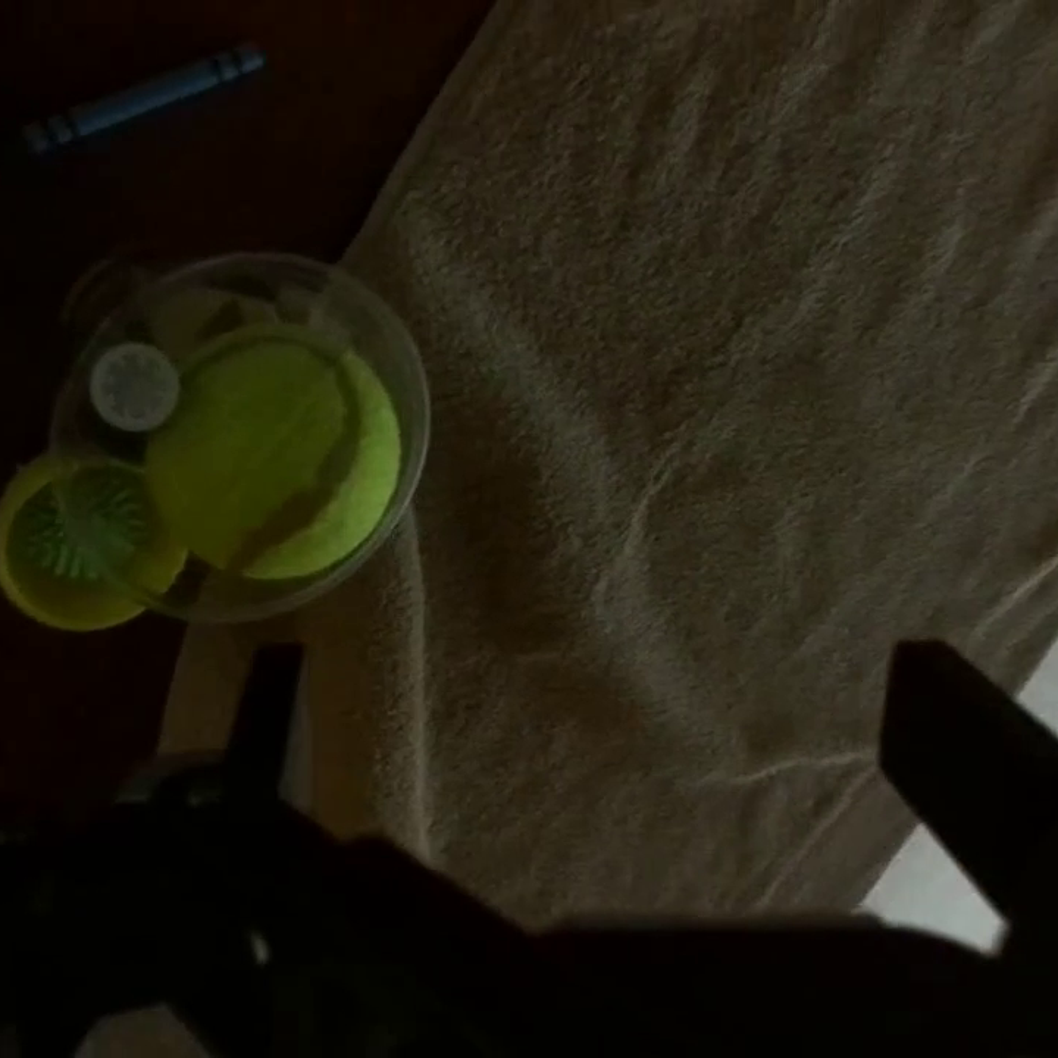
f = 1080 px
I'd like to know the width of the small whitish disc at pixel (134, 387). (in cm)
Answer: 1.9 cm
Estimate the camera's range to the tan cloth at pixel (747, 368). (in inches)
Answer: 18.2 in
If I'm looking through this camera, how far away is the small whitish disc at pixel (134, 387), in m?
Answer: 0.234 m
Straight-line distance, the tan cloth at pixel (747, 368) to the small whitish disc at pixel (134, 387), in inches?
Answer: 12.2 in
